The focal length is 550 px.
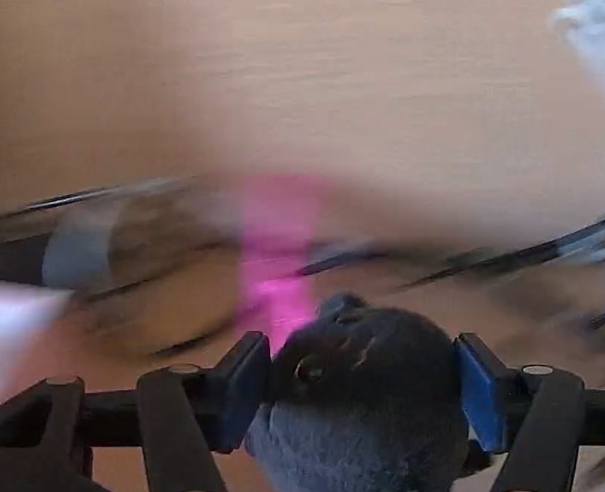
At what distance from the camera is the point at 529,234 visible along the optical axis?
1.161ft

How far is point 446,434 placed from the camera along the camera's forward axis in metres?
0.116

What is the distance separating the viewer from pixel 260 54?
32.4 cm

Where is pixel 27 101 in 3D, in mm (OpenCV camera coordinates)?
(-206, -103, 368)

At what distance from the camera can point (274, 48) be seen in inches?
12.58

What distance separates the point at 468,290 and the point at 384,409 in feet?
0.800

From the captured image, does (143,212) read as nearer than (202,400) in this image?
No

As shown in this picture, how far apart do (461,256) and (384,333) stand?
256 millimetres

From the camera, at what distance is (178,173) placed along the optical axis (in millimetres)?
382

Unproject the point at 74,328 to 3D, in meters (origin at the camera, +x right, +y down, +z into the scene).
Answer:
(-0.135, 0.049, 0.307)

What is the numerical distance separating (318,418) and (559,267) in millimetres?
281

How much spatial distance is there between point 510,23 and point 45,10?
0.986ft

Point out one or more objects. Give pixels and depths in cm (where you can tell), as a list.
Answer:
- pink scoop (281,247)
- dark grey plush toy (367,411): 11.5 cm

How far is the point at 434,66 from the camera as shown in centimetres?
30.8

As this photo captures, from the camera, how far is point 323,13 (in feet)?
0.991

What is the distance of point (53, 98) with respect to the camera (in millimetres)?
364

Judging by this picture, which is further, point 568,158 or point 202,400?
point 568,158
